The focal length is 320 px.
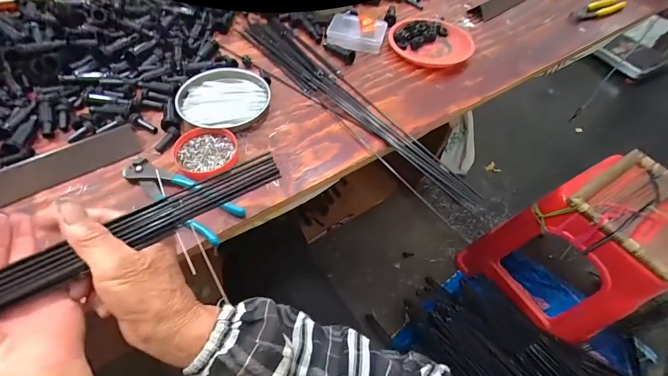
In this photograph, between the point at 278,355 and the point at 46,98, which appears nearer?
the point at 278,355

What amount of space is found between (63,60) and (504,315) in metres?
1.154

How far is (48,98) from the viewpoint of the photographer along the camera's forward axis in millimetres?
465

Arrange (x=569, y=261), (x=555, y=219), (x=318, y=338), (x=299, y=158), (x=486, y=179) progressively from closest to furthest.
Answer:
1. (x=318, y=338)
2. (x=299, y=158)
3. (x=555, y=219)
4. (x=569, y=261)
5. (x=486, y=179)

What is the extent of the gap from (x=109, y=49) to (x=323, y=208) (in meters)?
0.873

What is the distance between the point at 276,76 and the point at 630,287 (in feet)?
2.871

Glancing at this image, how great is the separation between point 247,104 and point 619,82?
2283 millimetres

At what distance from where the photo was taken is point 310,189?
41.9 centimetres

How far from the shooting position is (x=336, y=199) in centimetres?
129.8

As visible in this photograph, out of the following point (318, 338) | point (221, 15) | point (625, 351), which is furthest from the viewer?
point (625, 351)

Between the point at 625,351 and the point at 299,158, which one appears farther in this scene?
the point at 625,351

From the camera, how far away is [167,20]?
23.17 inches

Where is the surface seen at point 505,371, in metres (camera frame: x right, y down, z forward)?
(0.451, 0.481, 0.834)

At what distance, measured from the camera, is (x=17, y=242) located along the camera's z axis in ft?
0.839

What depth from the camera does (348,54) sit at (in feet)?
1.856

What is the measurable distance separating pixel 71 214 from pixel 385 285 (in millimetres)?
1006

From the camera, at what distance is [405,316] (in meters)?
1.051

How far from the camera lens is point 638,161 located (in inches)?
32.42

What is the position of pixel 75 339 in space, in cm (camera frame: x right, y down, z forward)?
(-17.4, 10.2, 21.6)

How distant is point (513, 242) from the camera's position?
95.0 cm

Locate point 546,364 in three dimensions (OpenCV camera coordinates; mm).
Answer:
(558, 463, 835)

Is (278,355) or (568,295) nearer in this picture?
(278,355)

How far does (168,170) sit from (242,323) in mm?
258
